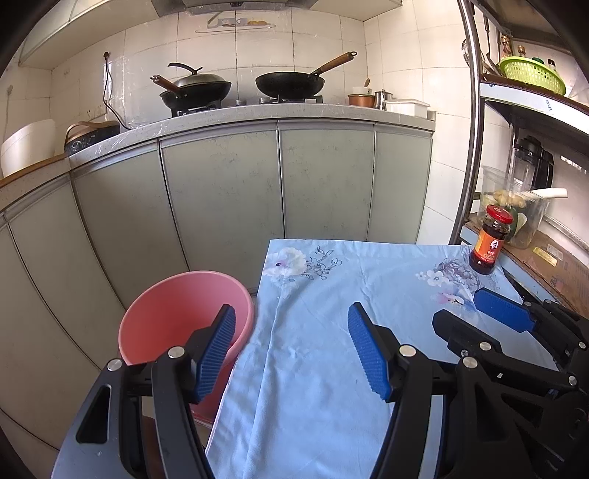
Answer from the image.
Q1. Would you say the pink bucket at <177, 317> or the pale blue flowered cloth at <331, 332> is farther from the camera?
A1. pink bucket

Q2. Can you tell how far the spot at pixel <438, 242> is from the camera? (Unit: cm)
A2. 102.4

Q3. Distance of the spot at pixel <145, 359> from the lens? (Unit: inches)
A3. 11.4

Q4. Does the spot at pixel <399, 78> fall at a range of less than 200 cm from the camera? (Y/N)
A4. Y.

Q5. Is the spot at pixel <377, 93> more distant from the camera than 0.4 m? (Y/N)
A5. Y.

